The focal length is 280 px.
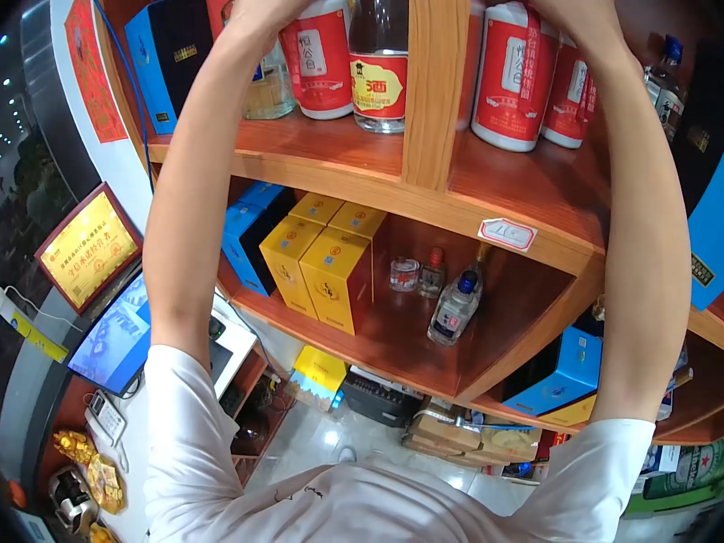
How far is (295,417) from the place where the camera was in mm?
1529

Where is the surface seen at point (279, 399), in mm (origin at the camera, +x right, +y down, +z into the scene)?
(-470, 732, 1434)

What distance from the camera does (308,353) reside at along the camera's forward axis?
132.9cm

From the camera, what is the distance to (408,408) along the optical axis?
1.015 m

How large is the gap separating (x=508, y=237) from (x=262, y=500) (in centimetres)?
32.1

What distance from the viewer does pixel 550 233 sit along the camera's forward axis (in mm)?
168

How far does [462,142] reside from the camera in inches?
9.62

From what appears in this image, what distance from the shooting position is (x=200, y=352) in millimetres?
213

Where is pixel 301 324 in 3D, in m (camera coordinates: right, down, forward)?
(-0.154, 0.135, 0.698)

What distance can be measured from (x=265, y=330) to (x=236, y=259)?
1.556 ft

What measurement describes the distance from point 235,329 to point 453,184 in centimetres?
91.2

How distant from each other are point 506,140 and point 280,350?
1.169 meters

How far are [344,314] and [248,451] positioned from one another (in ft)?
3.969

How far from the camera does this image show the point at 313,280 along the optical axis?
0.518m

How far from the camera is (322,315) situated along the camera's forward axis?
2.058 ft

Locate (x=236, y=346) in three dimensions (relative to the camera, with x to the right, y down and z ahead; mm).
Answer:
(-429, 257, 865)

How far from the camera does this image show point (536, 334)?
0.258m

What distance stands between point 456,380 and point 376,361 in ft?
0.622
